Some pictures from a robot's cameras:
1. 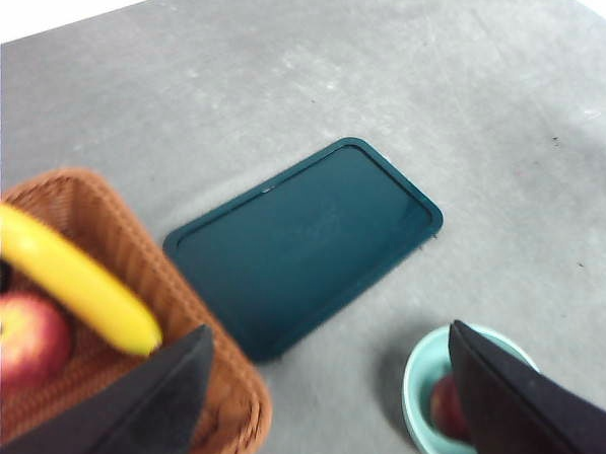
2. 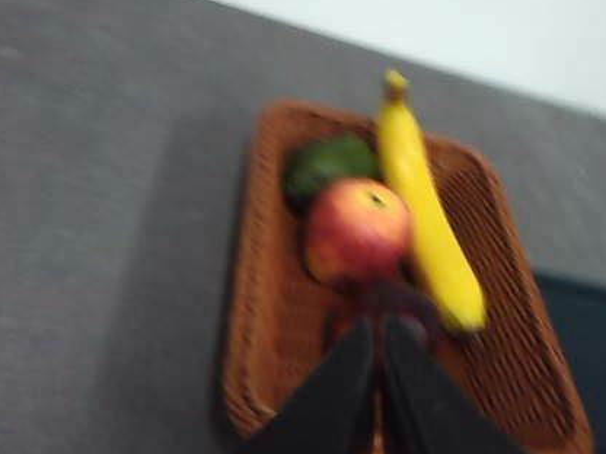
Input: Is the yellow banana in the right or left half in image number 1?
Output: left
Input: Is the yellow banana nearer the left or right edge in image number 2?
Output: right
